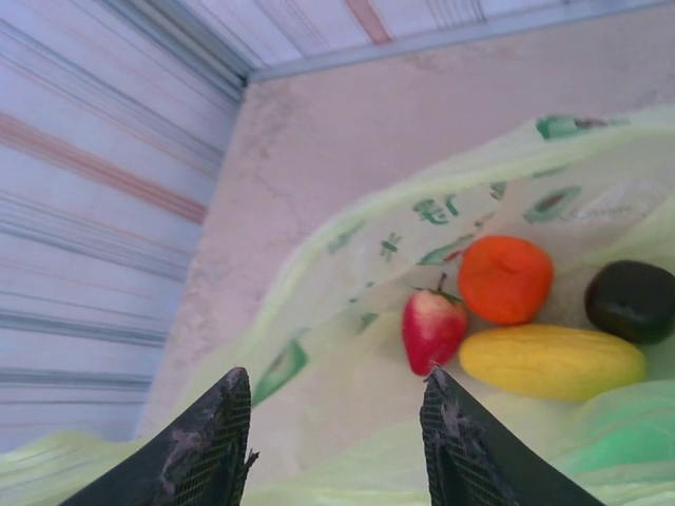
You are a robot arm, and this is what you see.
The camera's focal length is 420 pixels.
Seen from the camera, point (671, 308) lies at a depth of 27 centimeters.
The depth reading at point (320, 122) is 58 centimeters.
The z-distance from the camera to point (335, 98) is 57 centimeters.
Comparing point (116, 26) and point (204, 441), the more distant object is point (116, 26).
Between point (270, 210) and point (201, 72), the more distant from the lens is point (201, 72).
